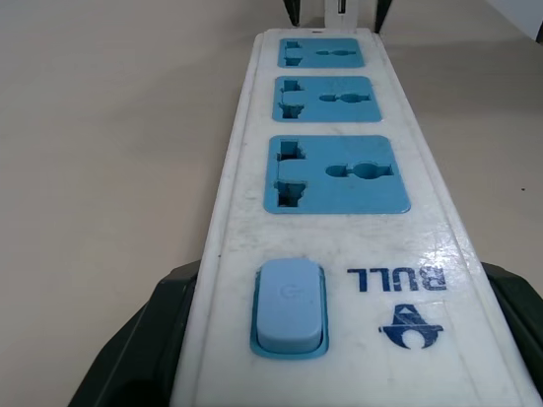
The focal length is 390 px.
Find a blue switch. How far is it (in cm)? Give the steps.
Location: (290, 306)
Opposite edges: (289, 258), (289, 358)
Span in pixels = 358 - 258 = 100 px
Real span ~ 1.8 cm
Depth = focal length * real span / span in pixels = 390 * 1.8 / 100 = 7.0 cm
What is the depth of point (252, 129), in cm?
11.3
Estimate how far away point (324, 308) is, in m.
0.066
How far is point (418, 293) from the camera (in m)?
0.068
